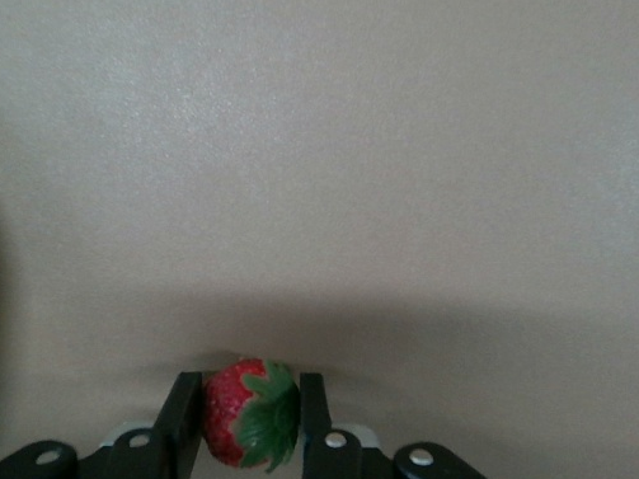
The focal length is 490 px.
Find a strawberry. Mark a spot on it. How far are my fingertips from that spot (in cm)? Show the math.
Where the fingertips would meet: pixel (248, 402), depth ≈ 16.4 cm
Strawberry: pixel (252, 413), depth ≈ 13.9 cm
Forward = object depth - fingertip depth = 13.9 - 16.4 = -2.5 cm
Right of the fingertips ≈ 0.3 cm
Down from the fingertips ≈ -0.6 cm
Straight-line distance = sqrt(forward^2 + right^2 + down^2) = sqrt((-2.5)^2 + 0.3^2 + (-0.6)^2) = 2.6 cm
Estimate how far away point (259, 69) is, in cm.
16.3
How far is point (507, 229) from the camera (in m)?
0.163
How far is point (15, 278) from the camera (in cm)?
16.3
